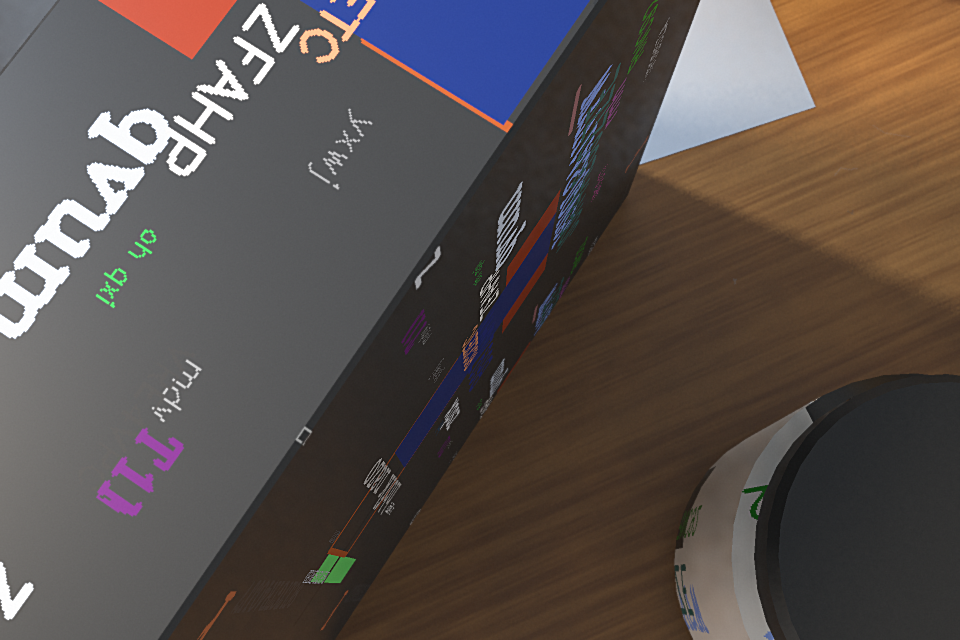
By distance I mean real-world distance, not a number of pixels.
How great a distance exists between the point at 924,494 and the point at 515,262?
97 mm

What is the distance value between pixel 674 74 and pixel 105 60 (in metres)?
0.251

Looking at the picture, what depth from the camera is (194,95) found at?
0.492 feet

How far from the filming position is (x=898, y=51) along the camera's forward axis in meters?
0.377

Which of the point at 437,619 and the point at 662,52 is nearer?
the point at 662,52

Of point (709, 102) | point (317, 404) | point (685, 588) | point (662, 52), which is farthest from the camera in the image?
point (709, 102)

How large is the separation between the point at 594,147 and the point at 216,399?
10.8 cm

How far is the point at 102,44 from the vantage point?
5.96 inches

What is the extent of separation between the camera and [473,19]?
0.499 feet

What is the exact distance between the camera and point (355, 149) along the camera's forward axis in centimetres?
14.8

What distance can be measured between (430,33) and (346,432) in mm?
54

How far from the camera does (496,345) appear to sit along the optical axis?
274 mm

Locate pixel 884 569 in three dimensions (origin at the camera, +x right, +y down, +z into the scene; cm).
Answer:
(8.0, 4.9, 24.0)

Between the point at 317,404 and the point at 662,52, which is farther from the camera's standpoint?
the point at 662,52

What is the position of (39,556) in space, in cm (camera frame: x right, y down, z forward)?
(-5.0, 2.7, 13.8)

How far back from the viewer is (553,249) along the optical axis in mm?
265

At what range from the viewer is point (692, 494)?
34.0 centimetres

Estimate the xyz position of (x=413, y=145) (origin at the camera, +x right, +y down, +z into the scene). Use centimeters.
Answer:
(-0.8, -2.1, 14.9)

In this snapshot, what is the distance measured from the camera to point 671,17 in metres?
0.219

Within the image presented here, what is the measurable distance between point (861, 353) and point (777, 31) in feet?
0.340

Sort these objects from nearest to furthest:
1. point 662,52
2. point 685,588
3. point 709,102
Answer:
1. point 662,52
2. point 685,588
3. point 709,102

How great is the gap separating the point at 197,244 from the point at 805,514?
0.146 m
